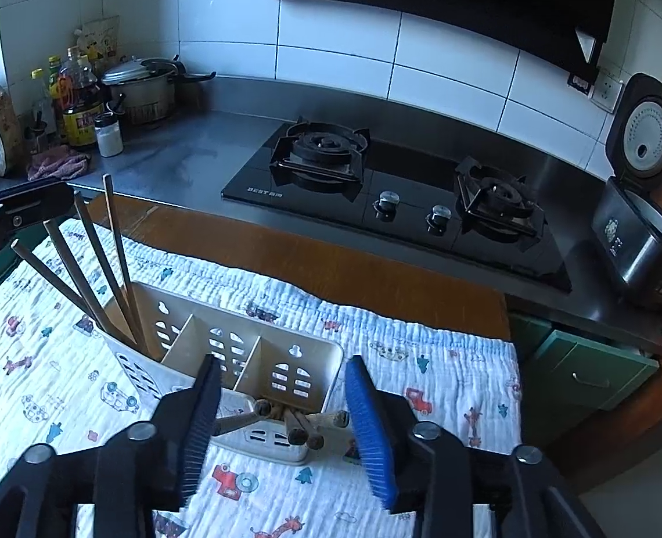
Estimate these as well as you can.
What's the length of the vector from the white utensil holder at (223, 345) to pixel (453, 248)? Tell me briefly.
Around 19.3 inches.
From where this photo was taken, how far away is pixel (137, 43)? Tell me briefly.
About 34.9 inches from the camera.
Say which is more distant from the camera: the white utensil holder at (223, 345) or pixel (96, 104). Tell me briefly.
Farther: pixel (96, 104)
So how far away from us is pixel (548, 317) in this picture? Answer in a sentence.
I'd estimate 23.4 inches.
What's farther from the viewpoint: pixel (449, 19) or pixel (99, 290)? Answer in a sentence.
Pixel (449, 19), it's more distant.
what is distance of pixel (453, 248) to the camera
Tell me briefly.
Looks like 25.6 inches.
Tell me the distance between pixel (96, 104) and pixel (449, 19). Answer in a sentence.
The distance is about 36.2 inches.
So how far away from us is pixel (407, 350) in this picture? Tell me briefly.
Looks like 17.5 inches.
